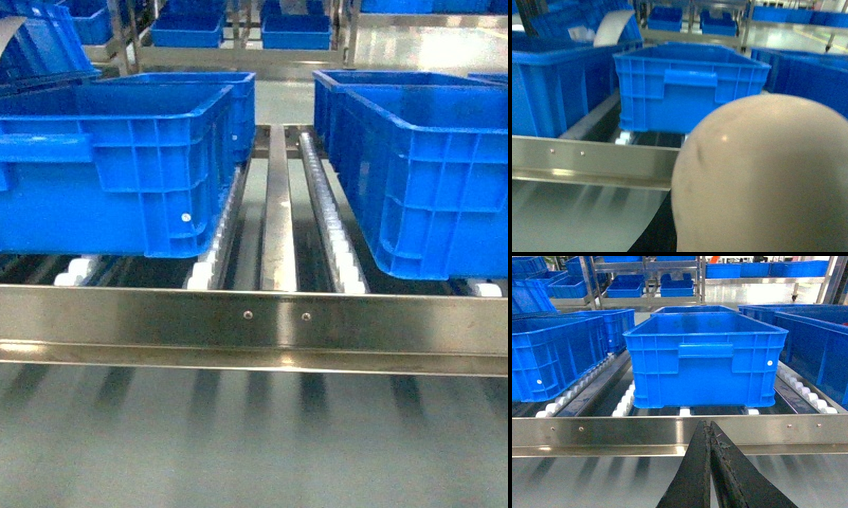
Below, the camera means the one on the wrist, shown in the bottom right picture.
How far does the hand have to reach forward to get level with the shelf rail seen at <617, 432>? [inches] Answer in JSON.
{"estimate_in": 9.8}

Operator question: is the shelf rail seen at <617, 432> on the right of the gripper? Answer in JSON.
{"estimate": false}

